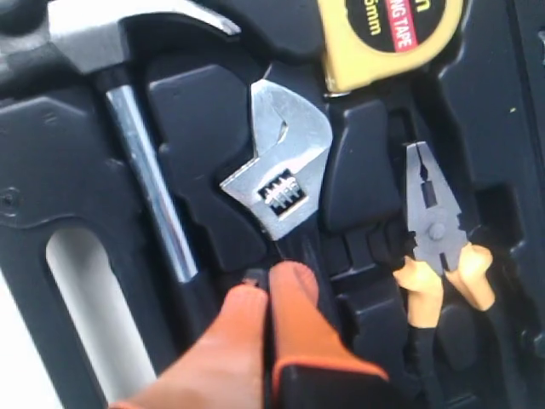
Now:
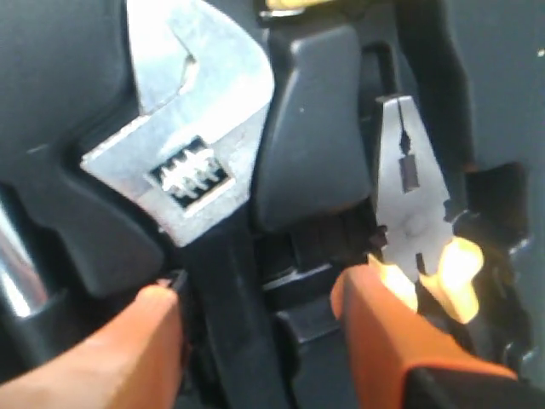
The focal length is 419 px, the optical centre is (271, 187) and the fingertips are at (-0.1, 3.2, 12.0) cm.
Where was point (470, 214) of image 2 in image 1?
[483, 227]
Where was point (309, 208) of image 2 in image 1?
[358, 216]
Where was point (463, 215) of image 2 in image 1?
[478, 228]
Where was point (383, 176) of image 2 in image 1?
[410, 196]
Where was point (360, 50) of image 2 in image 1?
[387, 113]
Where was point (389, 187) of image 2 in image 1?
[415, 204]
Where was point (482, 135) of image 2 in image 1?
[475, 161]
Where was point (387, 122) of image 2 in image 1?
[409, 159]
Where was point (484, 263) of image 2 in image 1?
[494, 262]
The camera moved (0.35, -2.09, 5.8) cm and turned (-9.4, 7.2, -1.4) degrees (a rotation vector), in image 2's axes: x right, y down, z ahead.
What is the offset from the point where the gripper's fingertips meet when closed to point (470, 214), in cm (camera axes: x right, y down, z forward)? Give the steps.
Same point in image 1: (483, 227)
Lens distortion: small
Corrected for the turn = (483, 227) rotated by (9.4, -7.2, 1.4) degrees = (420, 162)
Shift in y = 162 − 214 = -52 px
Pixels from centre = 162 − 187 = -25 px
Depth = (focal length × move down − pixels from centre × move ahead) / shift = (419 × (-2.09) − (-25) × 5.8) / (-52) = (-875.71 − (-145)) / (-52) = -730.71 / (-52) = 14.1 cm
Right of the camera = (x − centre x) × depth / focal length = (470 − 271) × 14.1 / 419 = 6.7 cm
Down from the camera = (y − centre y) × depth / focal length = (214 − 187) × 14.1 / 419 = 0.9 cm
From the fingertips = (right, down, depth) − fingertips = (6.7, 0.9, 14.1) − (-0.1, 3.2, 12.0) = (6.8, -2.3, 2.1) cm
Would closing now pinch that exact spot? no
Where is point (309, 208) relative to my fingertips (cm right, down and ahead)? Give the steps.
Same point in image 1: (358, 216)
Lens distortion: small
Corrected for the turn = (358, 216) rotated by (9.4, -7.2, 1.4) degrees = (304, 149)
Shift in y = 149 − 208 = -59 px
Pixels from centre = 149 − 187 = -38 px
Depth = (focal length × move down − pixels from centre × move ahead) / shift = (419 × (-2.09) − (-38) × 5.8) / (-59) = (-875.71 − (-220.4)) / (-59) = -655.31 / (-59) = 11.1 cm
Right of the camera = (x − centre x) × depth / focal length = (309 − 271) × 11.1 / 419 = 1.0 cm
Down from the camera = (y − centre y) × depth / focal length = (208 − 187) × 11.1 / 419 = 0.6 cm
From the fingertips = (right, down, depth) − fingertips = (1.0, 0.6, 11.1) − (-0.1, 3.2, 12.0) = (1.1, -2.6, -0.9) cm
Would closing now pinch that exact spot? no
